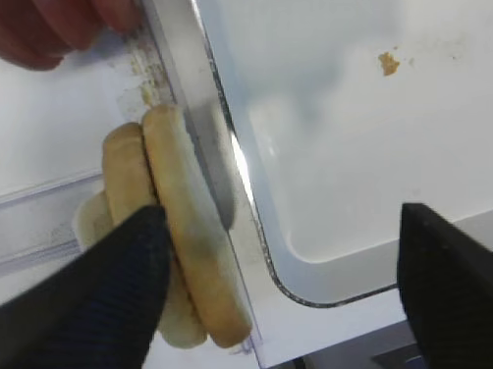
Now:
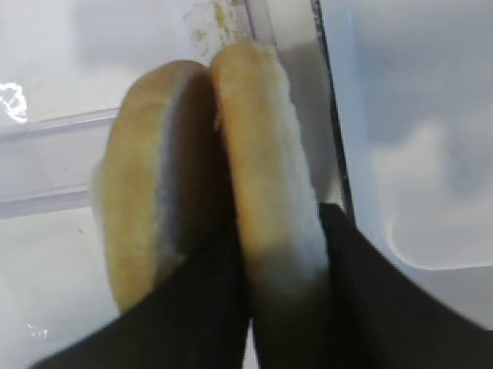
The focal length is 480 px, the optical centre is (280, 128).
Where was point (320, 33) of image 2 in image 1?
[222, 101]
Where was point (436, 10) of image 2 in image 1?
[297, 78]
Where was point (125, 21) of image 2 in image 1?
[70, 107]
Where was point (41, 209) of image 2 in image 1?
[1, 272]
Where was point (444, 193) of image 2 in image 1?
[322, 202]
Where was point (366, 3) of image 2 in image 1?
[251, 78]
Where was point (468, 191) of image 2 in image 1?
[338, 198]
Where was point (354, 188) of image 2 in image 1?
[260, 209]
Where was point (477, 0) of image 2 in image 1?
[321, 70]
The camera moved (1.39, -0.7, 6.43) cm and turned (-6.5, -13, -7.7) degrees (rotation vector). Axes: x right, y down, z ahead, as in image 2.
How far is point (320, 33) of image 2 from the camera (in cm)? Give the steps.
In image 1: (222, 101)
Lens distortion: small
Corrected for the turn = (222, 101) rotated by (6.5, 13, 7.7) degrees = (339, 45)
Disparity in x = 339 - 320 = 19 px
Pixels from centre = 339 - 280 = 59 px
Depth = (focal length × move right - pixels from centre × move ahead) / disparity = (480 × 1.39 - 59 × 6.43) / 19 = (667.2 - 379.37) / 19 = 287.83 / 19 = 15.1 cm
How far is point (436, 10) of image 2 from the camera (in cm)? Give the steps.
In image 1: (297, 78)
Lens distortion: small
Corrected for the turn = (297, 78) rotated by (6.5, 13, 7.7) degrees = (421, 30)
Disparity in y = 30 - 10 = 20 px
Pixels from centre = 30 - 128 = -98 px
Depth = (focal length × move down - pixels from centre × move ahead) / disparity = (480 × (-0.7) - (-98) × 6.43) / 20 = (-336 - (-630.14)) / 20 = 294.14 / 20 = 14.7 cm
